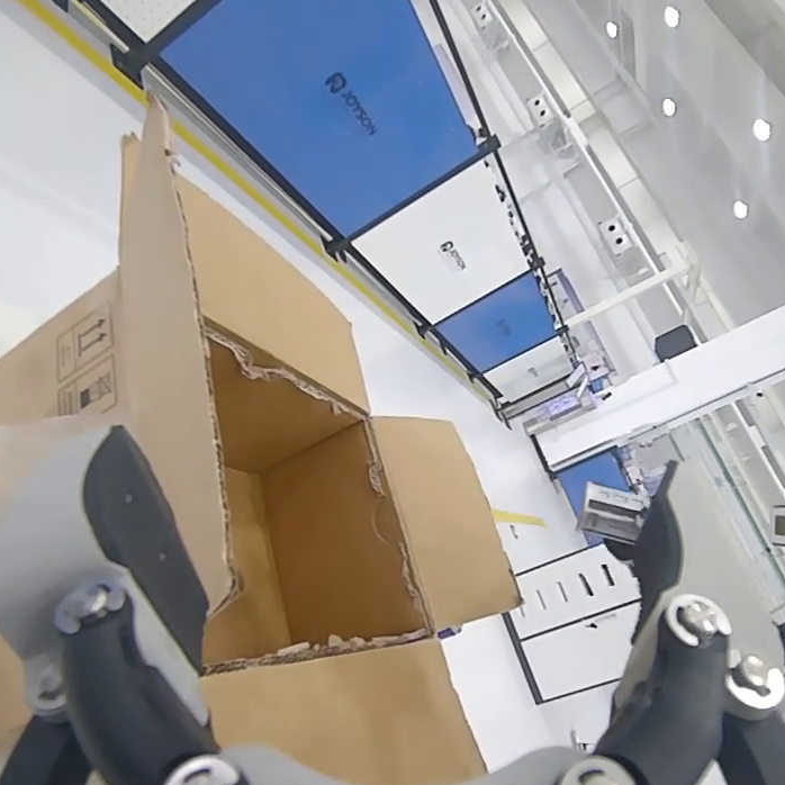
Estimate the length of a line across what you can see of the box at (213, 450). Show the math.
Physical size ≈ 42.8 cm
Edge pixels: (75, 300), (466, 723)
Size in pixels = √((466 - 75)² + (723 - 300)²) = 576 px
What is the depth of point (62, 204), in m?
1.38
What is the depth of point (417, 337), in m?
4.31
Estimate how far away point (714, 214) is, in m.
6.10
